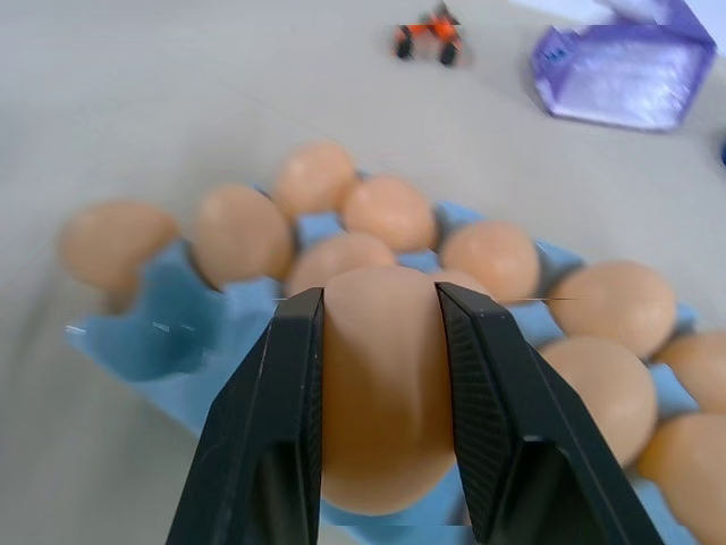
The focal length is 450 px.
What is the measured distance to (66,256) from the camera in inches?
7.19

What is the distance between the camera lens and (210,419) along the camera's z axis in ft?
0.204

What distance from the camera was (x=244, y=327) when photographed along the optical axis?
16.1 centimetres

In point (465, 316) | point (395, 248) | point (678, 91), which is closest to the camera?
point (465, 316)

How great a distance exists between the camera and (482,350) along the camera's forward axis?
68 millimetres

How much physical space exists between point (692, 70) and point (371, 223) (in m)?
0.308

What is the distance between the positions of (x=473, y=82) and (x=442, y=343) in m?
0.347

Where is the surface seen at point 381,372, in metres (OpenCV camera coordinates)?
(0.005, 0.018, 0.080)

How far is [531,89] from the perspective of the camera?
37.5 cm

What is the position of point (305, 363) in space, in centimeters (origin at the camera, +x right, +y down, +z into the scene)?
(-0.7, 1.4, 6.6)

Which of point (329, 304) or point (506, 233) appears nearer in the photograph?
point (329, 304)

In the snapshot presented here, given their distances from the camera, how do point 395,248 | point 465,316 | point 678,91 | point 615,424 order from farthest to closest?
point 678,91, point 395,248, point 615,424, point 465,316

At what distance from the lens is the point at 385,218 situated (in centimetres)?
19.4

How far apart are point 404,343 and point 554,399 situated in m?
0.028

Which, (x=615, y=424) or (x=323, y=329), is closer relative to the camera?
(x=323, y=329)

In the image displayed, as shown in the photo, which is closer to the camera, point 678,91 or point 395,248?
point 395,248

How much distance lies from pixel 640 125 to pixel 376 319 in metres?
0.364

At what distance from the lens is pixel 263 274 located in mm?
179

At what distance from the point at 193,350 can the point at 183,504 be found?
0.126m

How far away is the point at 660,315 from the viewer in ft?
0.575

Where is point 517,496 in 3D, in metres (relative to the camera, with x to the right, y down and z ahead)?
(0.023, 0.032, 0.062)

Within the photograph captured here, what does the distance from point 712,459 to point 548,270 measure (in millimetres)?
91

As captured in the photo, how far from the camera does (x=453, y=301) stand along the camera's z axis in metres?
0.084
